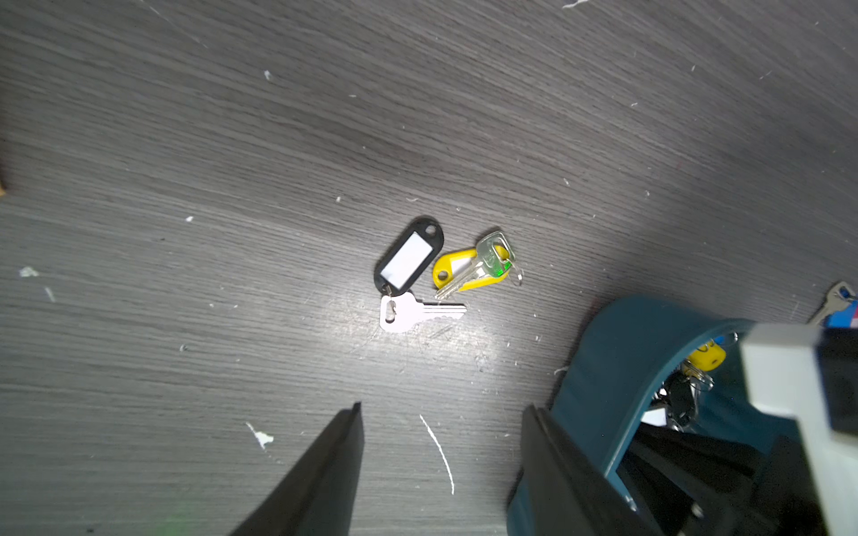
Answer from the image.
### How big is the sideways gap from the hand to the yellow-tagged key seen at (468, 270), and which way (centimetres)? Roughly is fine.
Right: 2 centimetres

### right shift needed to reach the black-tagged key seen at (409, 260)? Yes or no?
No

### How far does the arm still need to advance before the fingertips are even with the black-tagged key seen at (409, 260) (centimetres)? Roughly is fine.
9 centimetres

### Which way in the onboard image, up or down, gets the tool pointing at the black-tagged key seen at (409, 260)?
Up

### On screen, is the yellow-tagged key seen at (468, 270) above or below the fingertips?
Above

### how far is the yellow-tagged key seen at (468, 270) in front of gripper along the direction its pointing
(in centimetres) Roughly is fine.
9 centimetres

